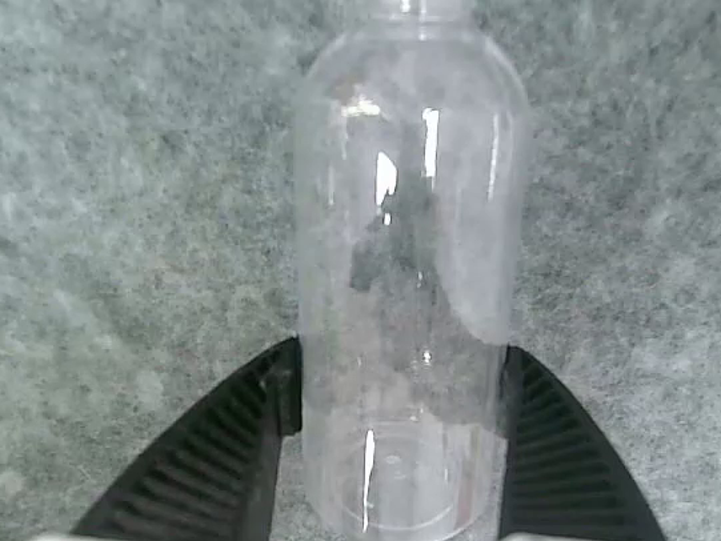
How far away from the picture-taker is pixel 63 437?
153 millimetres

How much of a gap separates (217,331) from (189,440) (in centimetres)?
4.9

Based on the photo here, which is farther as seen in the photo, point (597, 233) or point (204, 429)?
point (597, 233)

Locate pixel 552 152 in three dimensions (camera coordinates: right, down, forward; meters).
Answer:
(0.043, -0.026, 0.134)

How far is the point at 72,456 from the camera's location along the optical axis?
0.508 ft

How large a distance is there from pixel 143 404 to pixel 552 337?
0.10 m

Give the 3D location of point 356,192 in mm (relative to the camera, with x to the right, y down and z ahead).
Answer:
(-1, -15, 112)

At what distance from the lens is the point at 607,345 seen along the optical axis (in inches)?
5.99

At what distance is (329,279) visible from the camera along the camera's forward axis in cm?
12.1

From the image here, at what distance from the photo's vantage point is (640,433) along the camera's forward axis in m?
0.16

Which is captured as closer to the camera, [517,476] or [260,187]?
[517,476]

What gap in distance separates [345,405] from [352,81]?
64 millimetres

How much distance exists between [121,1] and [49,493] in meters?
0.12

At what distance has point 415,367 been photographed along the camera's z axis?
0.400 feet

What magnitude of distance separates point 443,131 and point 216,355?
0.257ft

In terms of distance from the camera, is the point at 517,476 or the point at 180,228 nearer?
the point at 517,476

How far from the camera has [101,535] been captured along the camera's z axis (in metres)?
0.08

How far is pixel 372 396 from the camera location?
0.406 ft

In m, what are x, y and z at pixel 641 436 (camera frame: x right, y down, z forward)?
(0.077, 0.045, 0.163)

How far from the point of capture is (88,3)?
120mm

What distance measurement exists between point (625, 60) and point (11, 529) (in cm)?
19.0
